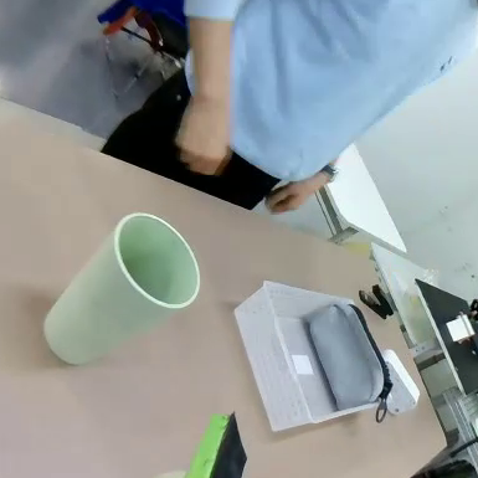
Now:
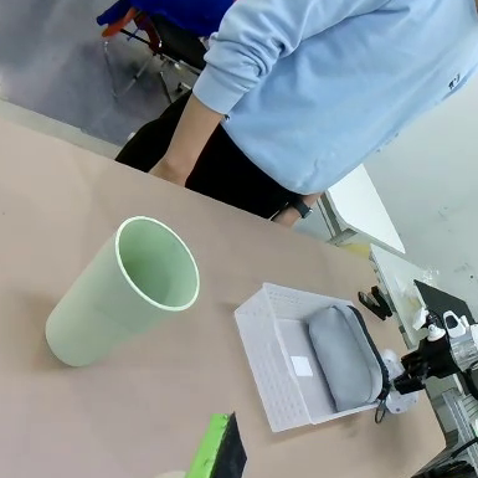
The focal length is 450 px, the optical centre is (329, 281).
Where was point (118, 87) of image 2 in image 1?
[119, 85]
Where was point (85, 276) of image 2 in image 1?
[84, 273]
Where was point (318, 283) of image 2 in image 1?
[319, 282]
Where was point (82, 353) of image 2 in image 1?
[81, 351]
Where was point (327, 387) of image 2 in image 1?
[327, 386]
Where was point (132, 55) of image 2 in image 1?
[133, 53]
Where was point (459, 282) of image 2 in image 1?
[460, 281]
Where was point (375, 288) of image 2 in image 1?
[376, 287]
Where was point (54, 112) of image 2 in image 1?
[54, 110]
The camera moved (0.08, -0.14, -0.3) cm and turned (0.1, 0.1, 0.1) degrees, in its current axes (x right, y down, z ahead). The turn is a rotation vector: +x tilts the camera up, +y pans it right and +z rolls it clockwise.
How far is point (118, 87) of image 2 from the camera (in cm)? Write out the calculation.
Same point in image 1: (119, 85)
Lens distortion: too large to triangulate
Depth ≈ 215.7 cm
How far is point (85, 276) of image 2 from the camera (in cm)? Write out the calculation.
Same point in image 1: (84, 273)
Lens distortion: too large to triangulate
Depth ≈ 33.8 cm
